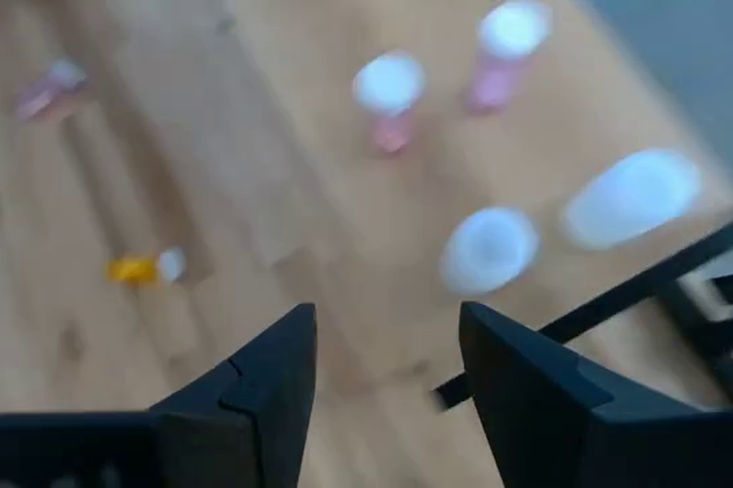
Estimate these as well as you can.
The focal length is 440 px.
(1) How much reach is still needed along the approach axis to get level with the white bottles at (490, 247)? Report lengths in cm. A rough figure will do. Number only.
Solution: 7
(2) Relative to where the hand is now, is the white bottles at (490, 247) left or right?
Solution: right
